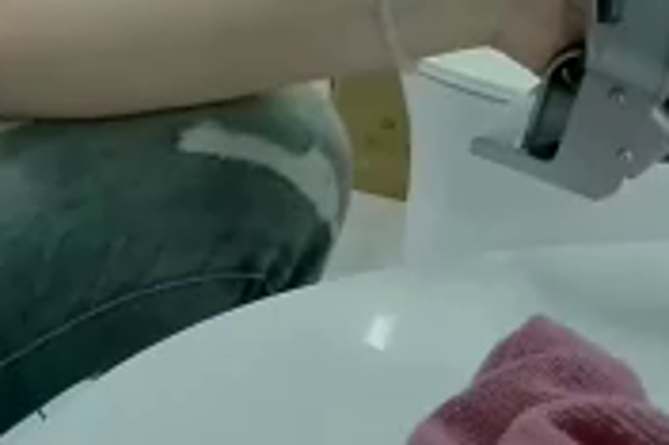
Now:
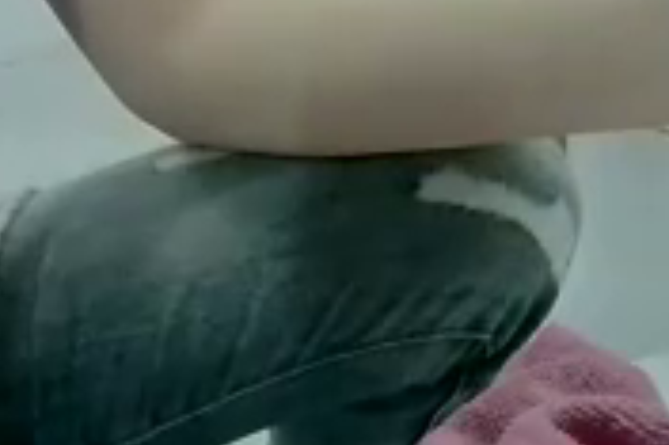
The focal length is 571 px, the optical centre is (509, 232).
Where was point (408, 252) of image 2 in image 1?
[173, 199]
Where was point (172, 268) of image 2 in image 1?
out of view
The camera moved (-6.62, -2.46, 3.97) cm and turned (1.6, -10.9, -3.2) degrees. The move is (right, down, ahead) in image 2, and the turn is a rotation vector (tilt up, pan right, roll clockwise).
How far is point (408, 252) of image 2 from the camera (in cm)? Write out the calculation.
Same point in image 1: (173, 199)
Lens distortion: too large to triangulate
Depth by eye ≈ 23.6 cm
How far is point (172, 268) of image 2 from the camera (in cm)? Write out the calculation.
Same point in image 1: out of view, so can't triangulate
Depth by eye ≈ 22.3 cm
